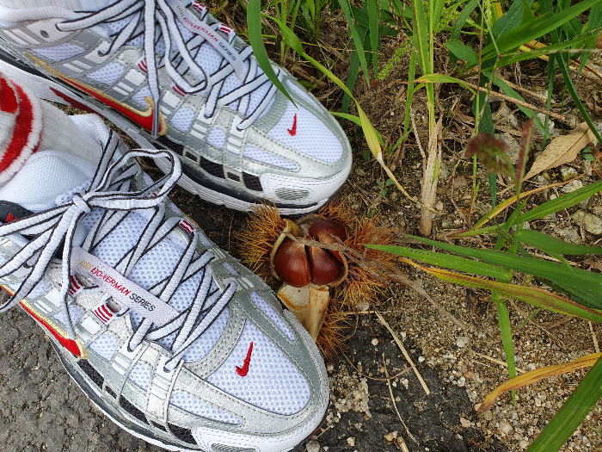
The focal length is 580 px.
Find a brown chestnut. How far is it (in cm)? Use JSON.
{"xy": [292, 263], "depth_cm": 40.3}
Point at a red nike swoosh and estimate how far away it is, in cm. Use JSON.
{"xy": [112, 102], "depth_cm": 41.8}
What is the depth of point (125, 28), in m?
0.387
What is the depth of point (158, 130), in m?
0.425
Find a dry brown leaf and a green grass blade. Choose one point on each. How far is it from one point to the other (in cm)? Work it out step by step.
Dry brown leaf: pixel (537, 378), depth ≈ 36.4 cm
Green grass blade: pixel (445, 260), depth ≈ 34.2 cm
Gap across the image ≈ 9.9 cm
Depth gap = 36.4 − 34.2 = 2.2 cm
Total distance = √(gap across the image² + depth gap²) = √(9.9² + 2.2²) = 10.1 cm
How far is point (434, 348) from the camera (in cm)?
43.7
